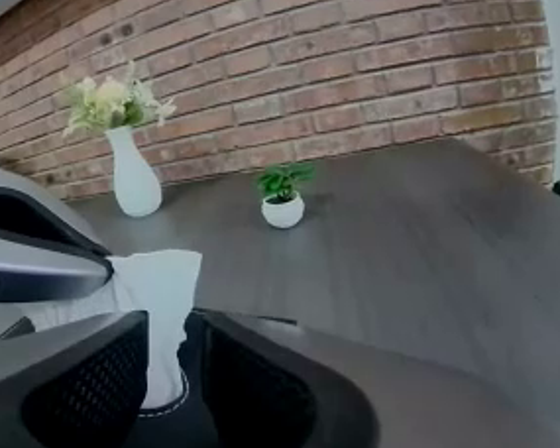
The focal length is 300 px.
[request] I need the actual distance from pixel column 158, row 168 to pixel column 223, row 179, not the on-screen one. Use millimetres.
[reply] 200 millimetres
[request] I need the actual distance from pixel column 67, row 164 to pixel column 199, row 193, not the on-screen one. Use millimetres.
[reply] 500 millimetres
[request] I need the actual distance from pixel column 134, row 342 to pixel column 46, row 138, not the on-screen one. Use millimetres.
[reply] 973 millimetres
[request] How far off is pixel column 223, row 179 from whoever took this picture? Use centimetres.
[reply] 72.9 centimetres
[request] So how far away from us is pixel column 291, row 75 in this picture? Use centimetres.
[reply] 64.8 centimetres
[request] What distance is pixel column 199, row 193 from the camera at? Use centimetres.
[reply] 66.7 centimetres
